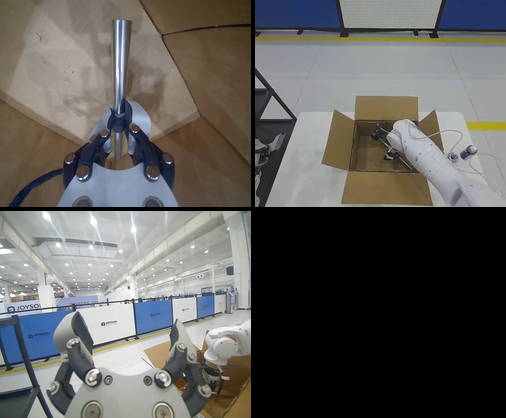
### Checking: how far is the spot at pixel x=44, y=232 from my camera right now (feet)? Leave out the unit.
13.1

### Is the spot at pixel x=213, y=256 nearer the camera than the box @ x=156, y=353, or is it the reverse?
box @ x=156, y=353

### How far away from the viewer does the spot at pixel x=195, y=328 sit (feet)? Leave out the unit.
9.8

### Of the spot at pixel x=124, y=227 and the spot at pixel x=179, y=279, which one is farther from the camera?
spot at pixel x=179, y=279

### I'd like the distance from the camera to the spot at pixel x=129, y=240. Use feet. Leave out the unit.
17.9

### Estimate the real-world distance between the spot at pixel x=179, y=279 and the box @ x=156, y=353. Use feet. Leave out the unit.
28.4

### depth of the spot at pixel x=152, y=219
Use feet. Leave out the unit.
14.6

### How much distance lies between the spot at pixel x=44, y=232 and the spot at pixel x=124, y=227, point to point (feet)? Leave out the unit.
12.8

